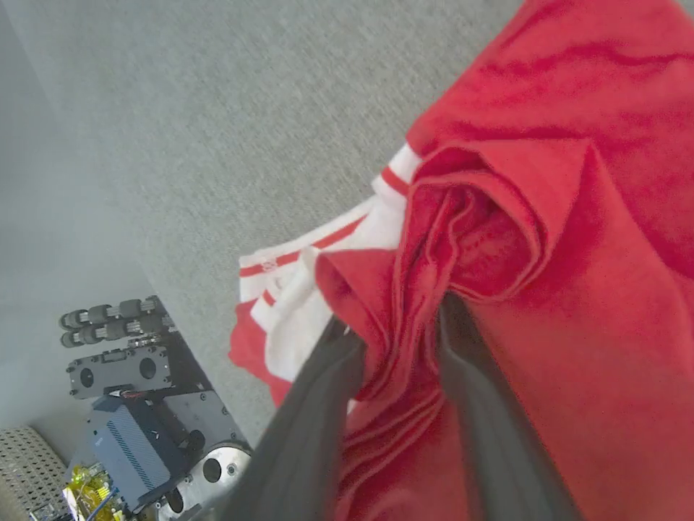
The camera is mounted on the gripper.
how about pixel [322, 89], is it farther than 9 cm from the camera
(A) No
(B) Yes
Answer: B
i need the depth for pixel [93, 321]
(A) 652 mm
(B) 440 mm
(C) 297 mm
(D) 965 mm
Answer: B
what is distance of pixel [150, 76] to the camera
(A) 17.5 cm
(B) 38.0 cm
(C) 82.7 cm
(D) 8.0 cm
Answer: A
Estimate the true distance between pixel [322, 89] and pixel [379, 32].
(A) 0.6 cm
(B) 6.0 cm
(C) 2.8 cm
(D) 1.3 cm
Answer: C
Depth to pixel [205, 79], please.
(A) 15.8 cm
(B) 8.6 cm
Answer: A
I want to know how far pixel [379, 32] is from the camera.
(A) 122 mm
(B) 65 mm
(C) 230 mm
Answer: A
